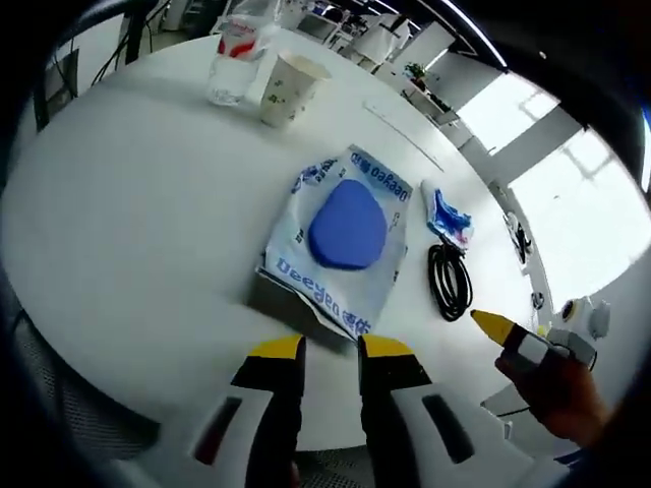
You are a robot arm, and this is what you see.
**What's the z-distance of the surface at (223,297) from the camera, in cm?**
12.2cm.

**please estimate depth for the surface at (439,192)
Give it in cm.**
31.7cm.

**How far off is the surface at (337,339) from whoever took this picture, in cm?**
15.2cm.

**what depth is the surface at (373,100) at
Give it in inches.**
19.6in.

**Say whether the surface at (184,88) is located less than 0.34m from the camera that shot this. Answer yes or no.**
Yes.

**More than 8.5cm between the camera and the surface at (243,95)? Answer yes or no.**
Yes.

